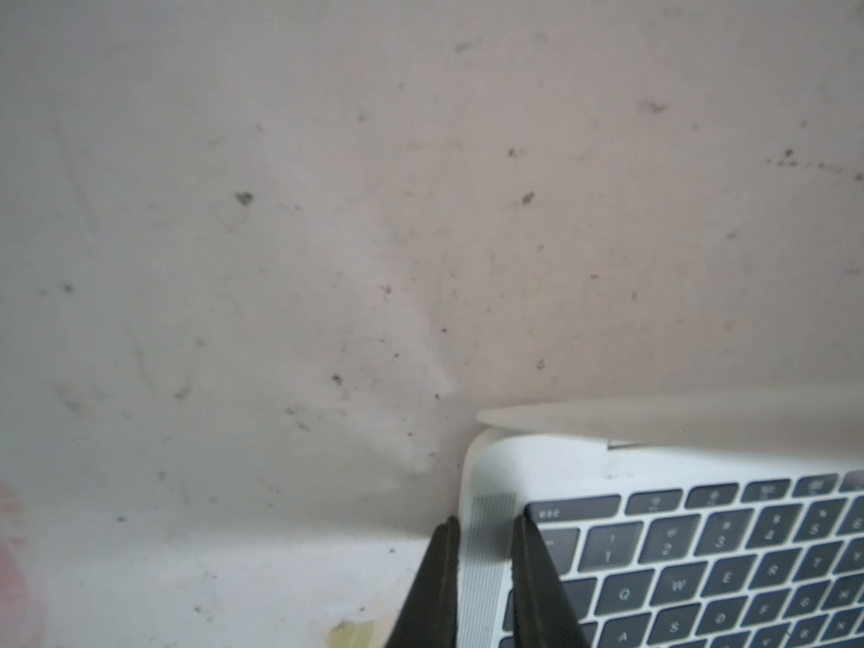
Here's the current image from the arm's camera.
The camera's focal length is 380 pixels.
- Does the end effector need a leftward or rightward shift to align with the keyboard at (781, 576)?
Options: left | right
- right
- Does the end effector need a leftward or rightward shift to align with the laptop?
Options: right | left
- right
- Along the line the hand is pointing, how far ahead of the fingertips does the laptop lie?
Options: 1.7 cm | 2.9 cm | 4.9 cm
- 1.7 cm
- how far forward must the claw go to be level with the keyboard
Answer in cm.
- 1.8 cm
